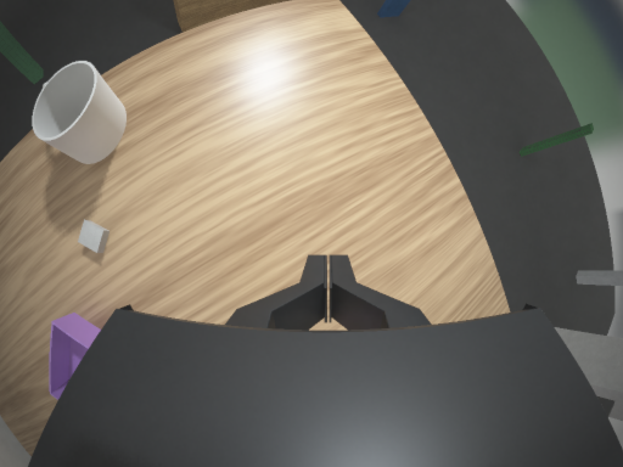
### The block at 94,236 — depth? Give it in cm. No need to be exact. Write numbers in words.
twenty-two centimetres

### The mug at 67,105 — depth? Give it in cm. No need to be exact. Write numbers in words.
twenty centimetres

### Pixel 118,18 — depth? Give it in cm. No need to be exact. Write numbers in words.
ninety-three centimetres

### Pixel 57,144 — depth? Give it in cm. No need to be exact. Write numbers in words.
sixteen centimetres

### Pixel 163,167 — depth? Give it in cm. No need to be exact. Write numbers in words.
twenty-six centimetres

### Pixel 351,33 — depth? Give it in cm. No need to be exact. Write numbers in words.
thirty-two centimetres

